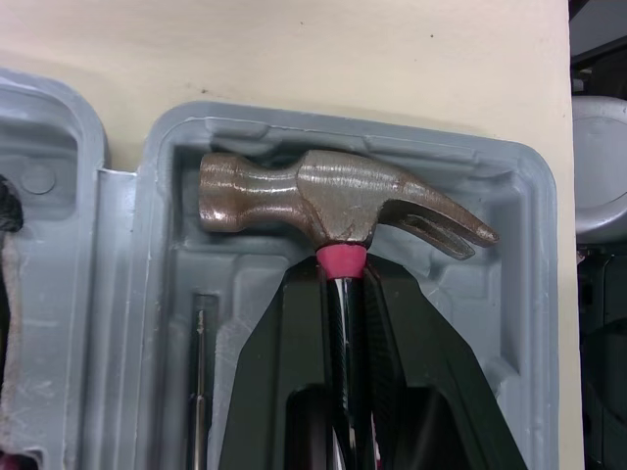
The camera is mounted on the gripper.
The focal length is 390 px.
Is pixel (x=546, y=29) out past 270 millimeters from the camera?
No.
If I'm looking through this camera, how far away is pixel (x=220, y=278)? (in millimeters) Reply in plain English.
Approximately 96 millimeters.
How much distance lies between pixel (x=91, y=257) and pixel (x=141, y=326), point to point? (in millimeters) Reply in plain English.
Straight line: 20 millimeters.
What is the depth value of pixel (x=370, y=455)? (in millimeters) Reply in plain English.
Pixel (x=370, y=455) sits about 77 millimeters away.
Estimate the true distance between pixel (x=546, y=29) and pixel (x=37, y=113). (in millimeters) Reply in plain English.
approx 158 millimeters
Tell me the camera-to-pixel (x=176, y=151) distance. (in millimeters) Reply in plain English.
97 millimeters.
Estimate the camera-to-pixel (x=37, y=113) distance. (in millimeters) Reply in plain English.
Roughly 90 millimeters from the viewpoint.
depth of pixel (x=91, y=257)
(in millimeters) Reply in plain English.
Around 90 millimeters.
